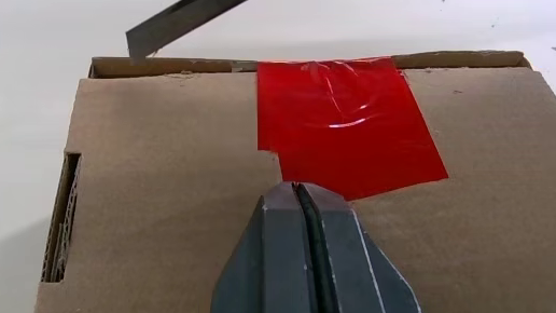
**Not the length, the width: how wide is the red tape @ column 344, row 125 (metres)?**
0.051 m

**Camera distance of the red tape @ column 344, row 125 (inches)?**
5.0 in

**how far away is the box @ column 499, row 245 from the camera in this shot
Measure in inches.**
4.1 in

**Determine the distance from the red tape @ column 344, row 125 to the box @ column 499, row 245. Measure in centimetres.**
5.2 cm

